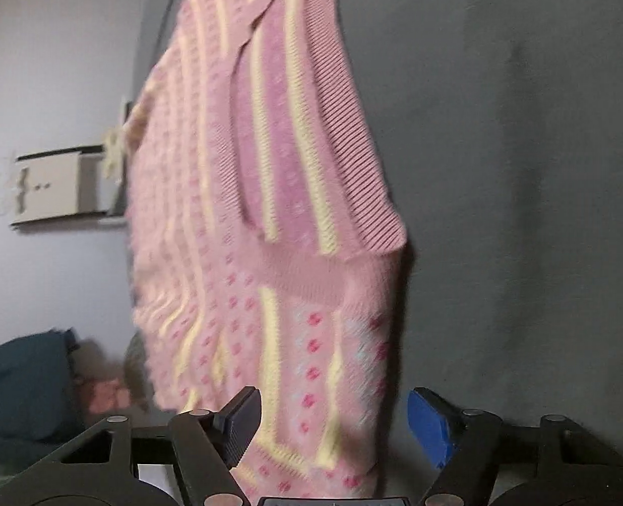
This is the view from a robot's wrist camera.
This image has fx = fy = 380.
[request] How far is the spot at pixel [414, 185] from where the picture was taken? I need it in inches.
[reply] Its depth is about 4.8 in.
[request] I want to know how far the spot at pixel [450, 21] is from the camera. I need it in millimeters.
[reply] About 103 mm.
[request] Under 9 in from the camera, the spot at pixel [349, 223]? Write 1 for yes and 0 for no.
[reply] 1
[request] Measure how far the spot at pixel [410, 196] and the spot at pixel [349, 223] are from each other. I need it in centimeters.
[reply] I'd say 2.9 cm.
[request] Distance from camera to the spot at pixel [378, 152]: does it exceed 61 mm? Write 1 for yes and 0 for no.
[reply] 1
